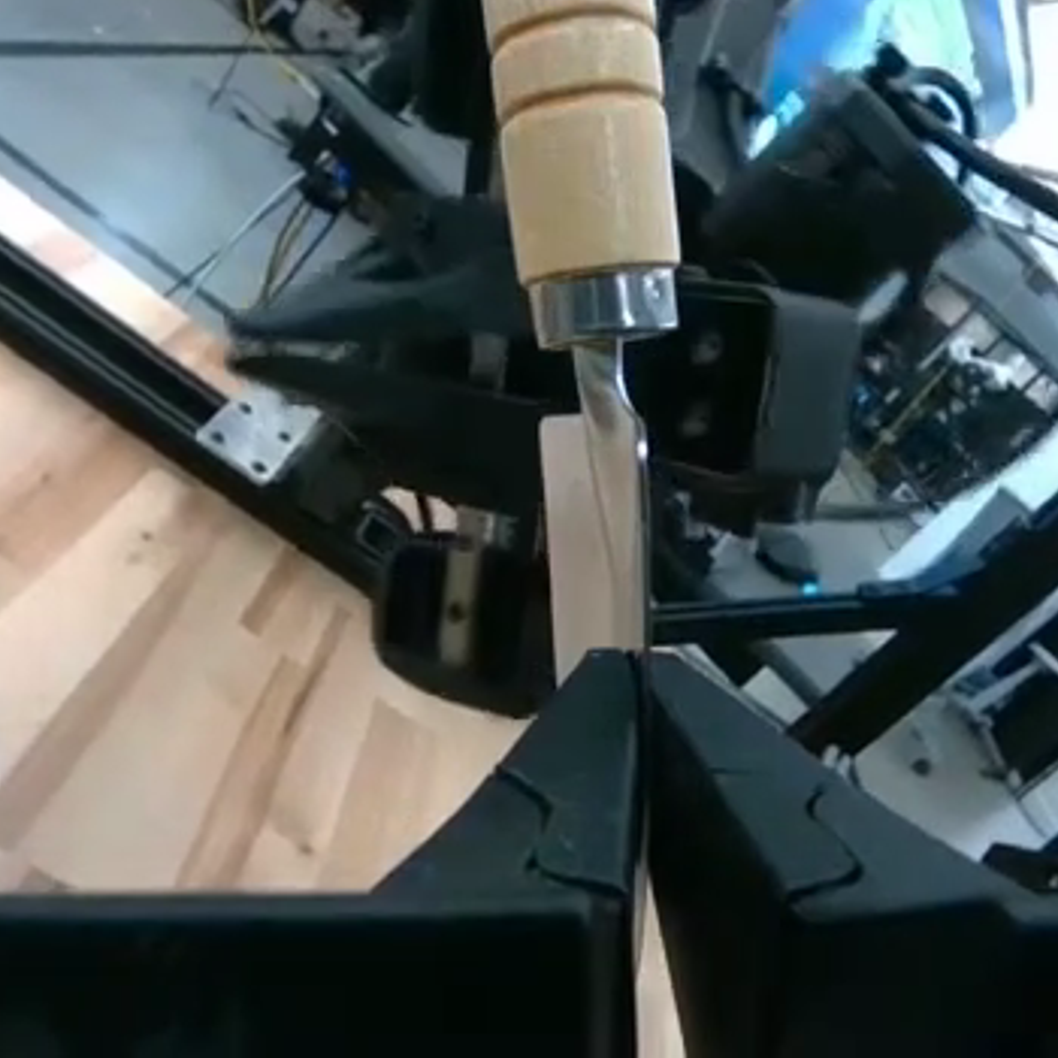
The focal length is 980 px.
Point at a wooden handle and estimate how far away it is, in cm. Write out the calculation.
Position in the image: (569, 16)
Edges: (502, 127), (662, 109)
Size in pixels = sqrt((662 - 502)^2 + (127 - 109)^2) = 161 px
True size ≈ 1.7 cm
Depth = focal length * true size / size in pixels = 980 * 1.7 / 161 = 10.3 cm
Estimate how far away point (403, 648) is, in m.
0.279
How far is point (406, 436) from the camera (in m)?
0.236
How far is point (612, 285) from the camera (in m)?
0.104
